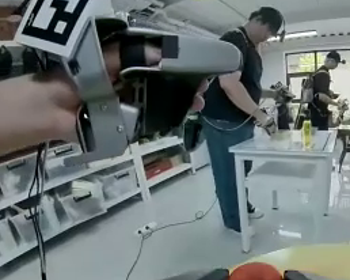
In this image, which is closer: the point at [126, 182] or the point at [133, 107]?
Should be the point at [133, 107].

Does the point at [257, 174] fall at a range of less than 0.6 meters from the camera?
No.

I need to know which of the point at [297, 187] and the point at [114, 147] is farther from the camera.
The point at [297, 187], by depth.

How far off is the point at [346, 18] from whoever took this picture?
The depth is 2.76 meters.

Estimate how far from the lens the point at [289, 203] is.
It's roughly 1.83 meters from the lens.

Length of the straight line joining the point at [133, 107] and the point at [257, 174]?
Best guess: 1.23 meters.

